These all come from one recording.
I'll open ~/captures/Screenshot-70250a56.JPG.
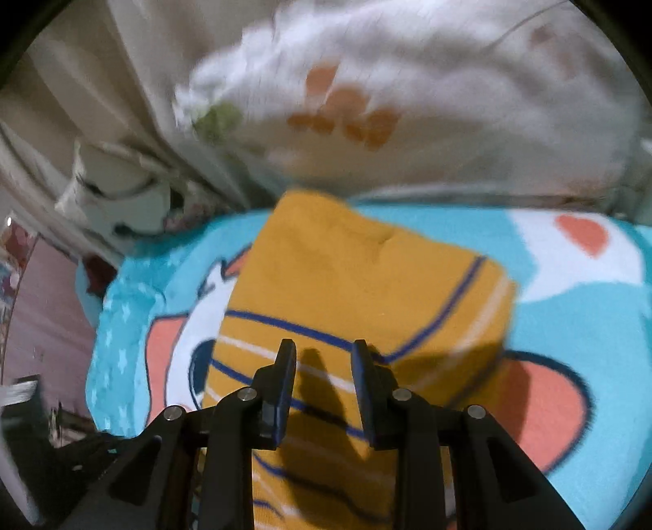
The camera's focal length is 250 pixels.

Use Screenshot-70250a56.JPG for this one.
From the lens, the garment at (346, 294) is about 16 centimeters away.
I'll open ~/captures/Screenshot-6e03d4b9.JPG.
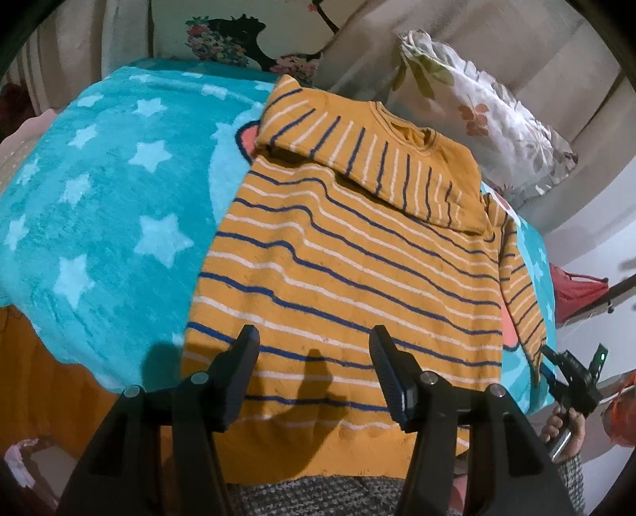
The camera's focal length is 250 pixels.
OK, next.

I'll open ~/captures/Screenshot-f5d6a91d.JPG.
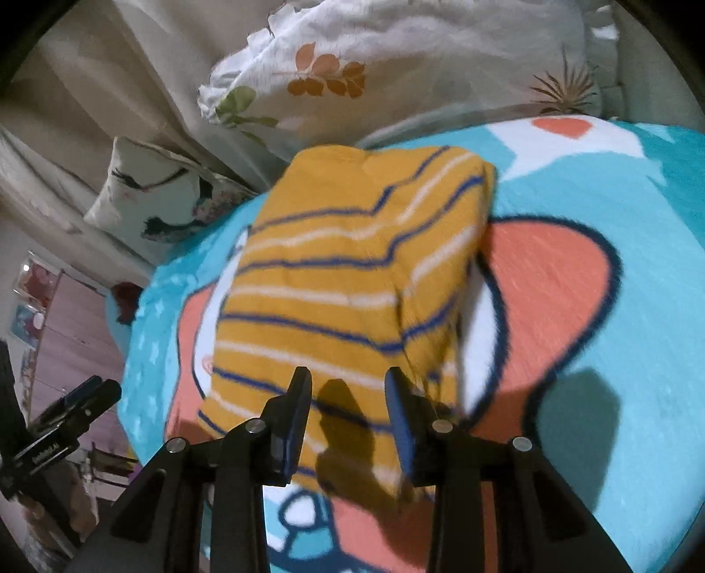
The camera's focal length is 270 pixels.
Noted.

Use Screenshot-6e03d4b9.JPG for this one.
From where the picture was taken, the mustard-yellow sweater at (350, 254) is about 24 centimeters away.
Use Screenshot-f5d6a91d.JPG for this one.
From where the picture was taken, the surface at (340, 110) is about 23 centimeters away.
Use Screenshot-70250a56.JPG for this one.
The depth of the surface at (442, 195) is 19 centimeters.
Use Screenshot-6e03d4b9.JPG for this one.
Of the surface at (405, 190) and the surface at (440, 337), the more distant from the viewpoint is the surface at (405, 190).
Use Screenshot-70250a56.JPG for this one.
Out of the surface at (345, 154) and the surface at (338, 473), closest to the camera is the surface at (338, 473).
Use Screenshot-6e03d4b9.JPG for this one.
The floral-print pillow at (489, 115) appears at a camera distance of 30 centimeters.
